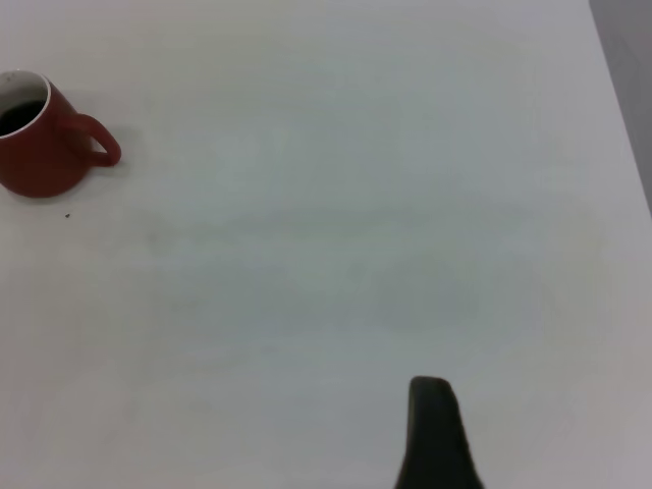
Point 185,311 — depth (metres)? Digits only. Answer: 0.516
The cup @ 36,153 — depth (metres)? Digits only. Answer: 0.528
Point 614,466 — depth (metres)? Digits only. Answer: 0.446
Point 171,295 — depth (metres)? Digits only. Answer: 0.523
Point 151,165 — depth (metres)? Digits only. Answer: 0.588
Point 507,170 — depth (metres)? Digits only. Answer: 0.571
